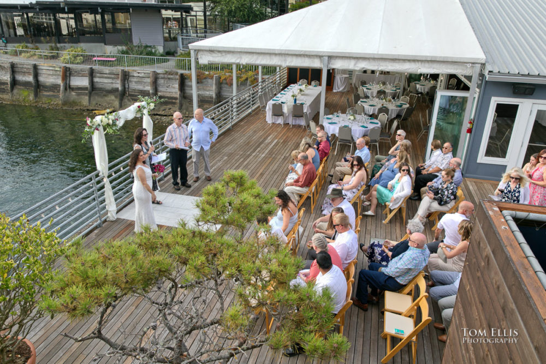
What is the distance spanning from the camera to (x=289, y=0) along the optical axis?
127 ft

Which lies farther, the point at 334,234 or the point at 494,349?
the point at 334,234

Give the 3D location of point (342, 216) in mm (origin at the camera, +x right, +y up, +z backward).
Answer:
(831, -411, -4566)

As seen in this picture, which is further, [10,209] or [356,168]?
[10,209]

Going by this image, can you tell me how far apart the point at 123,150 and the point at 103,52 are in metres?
15.1

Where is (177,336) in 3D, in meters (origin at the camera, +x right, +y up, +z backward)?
(-0.70, -1.14, -2.81)

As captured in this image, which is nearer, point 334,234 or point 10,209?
point 334,234

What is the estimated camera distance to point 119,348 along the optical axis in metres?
2.64

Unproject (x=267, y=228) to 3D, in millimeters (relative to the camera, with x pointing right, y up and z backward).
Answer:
(-47, -382, -3150)

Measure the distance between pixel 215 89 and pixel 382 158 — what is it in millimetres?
14918

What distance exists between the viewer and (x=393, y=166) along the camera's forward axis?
22.8 ft

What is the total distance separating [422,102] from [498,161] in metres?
8.03

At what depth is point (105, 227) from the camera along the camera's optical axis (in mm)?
6250

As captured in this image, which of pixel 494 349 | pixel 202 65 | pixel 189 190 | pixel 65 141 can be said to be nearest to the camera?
pixel 494 349

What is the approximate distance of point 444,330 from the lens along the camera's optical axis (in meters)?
4.37

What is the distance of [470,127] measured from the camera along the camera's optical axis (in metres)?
8.26

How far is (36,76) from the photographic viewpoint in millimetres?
23797

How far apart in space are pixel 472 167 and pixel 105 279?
8.25m

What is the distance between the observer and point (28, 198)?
13.2 m

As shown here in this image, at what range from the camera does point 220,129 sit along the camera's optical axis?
1128 cm

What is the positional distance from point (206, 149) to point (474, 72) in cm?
573

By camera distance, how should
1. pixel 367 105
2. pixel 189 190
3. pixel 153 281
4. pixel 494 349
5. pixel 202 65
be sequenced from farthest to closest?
1. pixel 202 65
2. pixel 367 105
3. pixel 189 190
4. pixel 153 281
5. pixel 494 349

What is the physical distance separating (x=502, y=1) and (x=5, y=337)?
1481 centimetres
